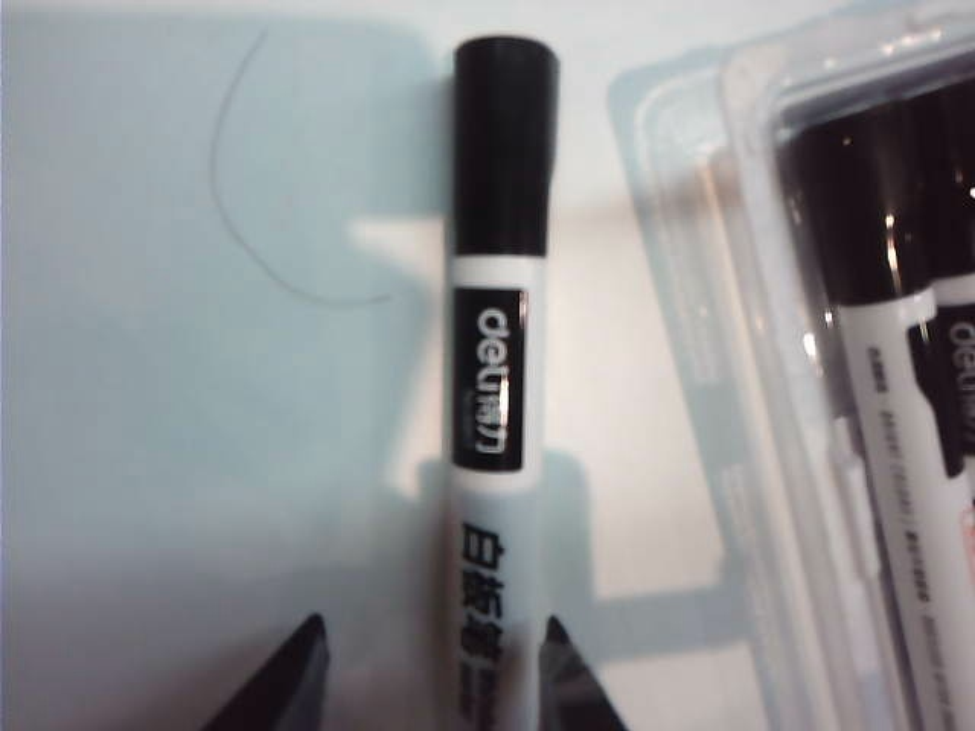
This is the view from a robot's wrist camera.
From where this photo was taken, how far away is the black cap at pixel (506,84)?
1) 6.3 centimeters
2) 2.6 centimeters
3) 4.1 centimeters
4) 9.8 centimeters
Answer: 4)
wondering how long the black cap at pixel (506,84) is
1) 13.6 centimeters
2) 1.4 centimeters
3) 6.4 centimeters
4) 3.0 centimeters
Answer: 4)
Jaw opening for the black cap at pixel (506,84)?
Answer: 1.5 centimeters
